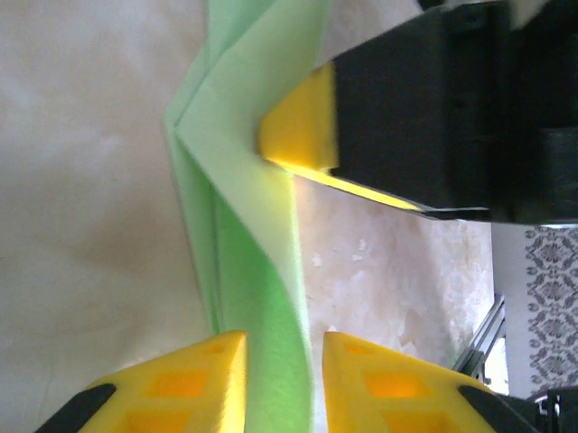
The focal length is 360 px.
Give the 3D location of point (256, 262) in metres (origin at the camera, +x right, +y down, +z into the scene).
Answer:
(-0.010, 0.016, 0.130)

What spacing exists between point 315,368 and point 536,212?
11.6 centimetres

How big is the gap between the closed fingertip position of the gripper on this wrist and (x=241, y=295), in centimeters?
3.7

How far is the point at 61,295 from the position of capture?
8.5 cm

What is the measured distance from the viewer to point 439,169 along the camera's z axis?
10.2 cm

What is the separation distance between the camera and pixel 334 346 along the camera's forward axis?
81 millimetres

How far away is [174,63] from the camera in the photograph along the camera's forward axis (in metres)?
0.111

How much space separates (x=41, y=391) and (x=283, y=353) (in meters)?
0.073

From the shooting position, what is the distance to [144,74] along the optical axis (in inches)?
4.07

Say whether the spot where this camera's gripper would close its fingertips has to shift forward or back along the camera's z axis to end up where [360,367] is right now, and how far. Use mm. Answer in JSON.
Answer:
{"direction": "back", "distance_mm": 23}

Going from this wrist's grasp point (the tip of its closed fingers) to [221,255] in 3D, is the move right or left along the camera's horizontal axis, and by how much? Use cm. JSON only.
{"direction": "left", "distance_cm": 2.2}

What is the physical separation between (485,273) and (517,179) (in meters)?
0.451

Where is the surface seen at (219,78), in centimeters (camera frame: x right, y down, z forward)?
(-2.3, -5.0, 12.5)

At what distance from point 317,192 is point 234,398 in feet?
0.368

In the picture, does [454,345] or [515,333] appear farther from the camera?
[515,333]

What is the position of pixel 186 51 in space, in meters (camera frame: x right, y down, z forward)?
(-0.031, -0.055, 0.115)

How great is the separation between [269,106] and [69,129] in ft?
0.258

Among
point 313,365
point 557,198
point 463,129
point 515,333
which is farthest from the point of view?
point 515,333

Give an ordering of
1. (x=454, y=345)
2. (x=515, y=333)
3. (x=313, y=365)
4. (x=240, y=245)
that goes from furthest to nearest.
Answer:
1. (x=515, y=333)
2. (x=454, y=345)
3. (x=313, y=365)
4. (x=240, y=245)

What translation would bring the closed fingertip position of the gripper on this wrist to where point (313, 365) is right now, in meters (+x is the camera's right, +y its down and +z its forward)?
(0.013, 0.034, 0.071)

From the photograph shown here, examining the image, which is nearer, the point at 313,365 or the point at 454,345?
the point at 313,365

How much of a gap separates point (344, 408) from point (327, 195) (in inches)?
4.74

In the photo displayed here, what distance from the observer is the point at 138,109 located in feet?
0.333

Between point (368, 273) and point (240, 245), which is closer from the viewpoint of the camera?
point (240, 245)

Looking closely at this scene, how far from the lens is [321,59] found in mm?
178

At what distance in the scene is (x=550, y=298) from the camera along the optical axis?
1.818ft

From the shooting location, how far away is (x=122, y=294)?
9.6cm
